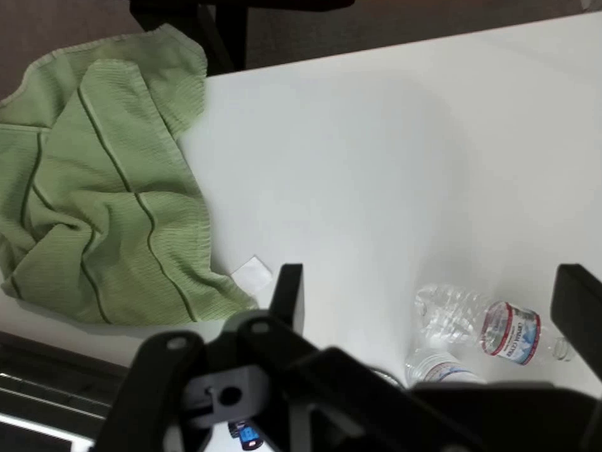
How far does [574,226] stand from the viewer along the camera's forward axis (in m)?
0.56

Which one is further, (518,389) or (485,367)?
(485,367)

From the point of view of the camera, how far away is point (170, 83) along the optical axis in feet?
1.86

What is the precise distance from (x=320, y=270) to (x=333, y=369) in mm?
484

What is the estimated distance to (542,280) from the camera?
1.846ft

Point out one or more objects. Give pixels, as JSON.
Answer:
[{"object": "water bottle", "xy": [438, 367]}]

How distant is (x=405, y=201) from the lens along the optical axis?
1.882ft

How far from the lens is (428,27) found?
1402mm

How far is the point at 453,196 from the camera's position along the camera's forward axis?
57.1 cm

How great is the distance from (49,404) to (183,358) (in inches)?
15.48

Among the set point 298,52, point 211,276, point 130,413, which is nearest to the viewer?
point 130,413

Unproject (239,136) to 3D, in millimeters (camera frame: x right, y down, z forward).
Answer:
(-75, -110, 582)

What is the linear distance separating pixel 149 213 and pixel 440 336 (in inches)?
14.82

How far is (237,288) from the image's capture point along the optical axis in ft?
1.87

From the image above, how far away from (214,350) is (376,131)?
49.8 centimetres

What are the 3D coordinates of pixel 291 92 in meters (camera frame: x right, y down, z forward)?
(-0.011, -0.166, 0.582)

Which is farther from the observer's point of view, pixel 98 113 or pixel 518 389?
pixel 98 113

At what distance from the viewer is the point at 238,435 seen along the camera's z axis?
1.753ft
